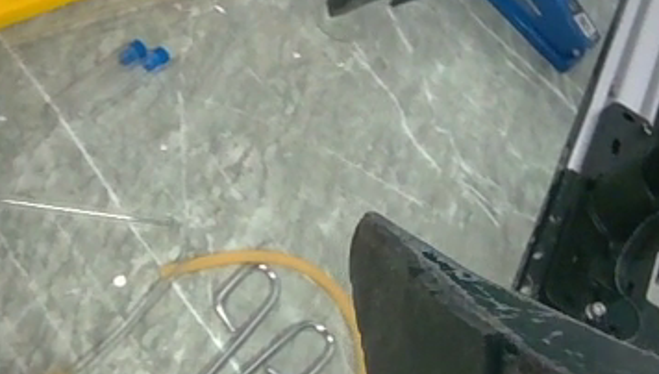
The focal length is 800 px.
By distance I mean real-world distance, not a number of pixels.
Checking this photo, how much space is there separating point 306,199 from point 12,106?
0.21 metres

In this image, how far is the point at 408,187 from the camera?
0.59 metres

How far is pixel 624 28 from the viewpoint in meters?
0.75

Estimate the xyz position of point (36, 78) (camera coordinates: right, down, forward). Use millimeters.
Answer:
(-196, -72, 509)

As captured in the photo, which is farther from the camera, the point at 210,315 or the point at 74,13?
the point at 74,13

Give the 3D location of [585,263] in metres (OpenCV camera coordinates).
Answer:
(0.174, 0.052, 0.611)

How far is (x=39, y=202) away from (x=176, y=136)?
10.5cm

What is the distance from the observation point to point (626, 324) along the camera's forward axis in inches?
23.81

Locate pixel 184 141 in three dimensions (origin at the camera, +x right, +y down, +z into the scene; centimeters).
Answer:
(-9.9, -3.1, 53.5)

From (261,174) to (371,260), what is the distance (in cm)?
41.4

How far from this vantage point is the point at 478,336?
0.09 m

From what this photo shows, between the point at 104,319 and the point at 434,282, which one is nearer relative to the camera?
the point at 434,282

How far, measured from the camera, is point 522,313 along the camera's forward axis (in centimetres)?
10.3

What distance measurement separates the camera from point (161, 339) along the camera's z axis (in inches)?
18.67

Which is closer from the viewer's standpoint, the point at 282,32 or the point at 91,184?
the point at 91,184

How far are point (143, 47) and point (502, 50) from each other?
0.994 ft

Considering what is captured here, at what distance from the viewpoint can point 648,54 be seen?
757 millimetres

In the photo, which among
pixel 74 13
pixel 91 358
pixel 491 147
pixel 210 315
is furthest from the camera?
pixel 491 147

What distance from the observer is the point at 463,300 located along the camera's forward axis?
0.344 feet

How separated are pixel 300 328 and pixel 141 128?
16.6 centimetres

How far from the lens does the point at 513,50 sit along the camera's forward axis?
69.0cm

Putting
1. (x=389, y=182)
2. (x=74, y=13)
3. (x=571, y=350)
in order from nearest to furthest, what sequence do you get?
1. (x=571, y=350)
2. (x=74, y=13)
3. (x=389, y=182)

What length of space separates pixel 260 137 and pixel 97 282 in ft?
0.51
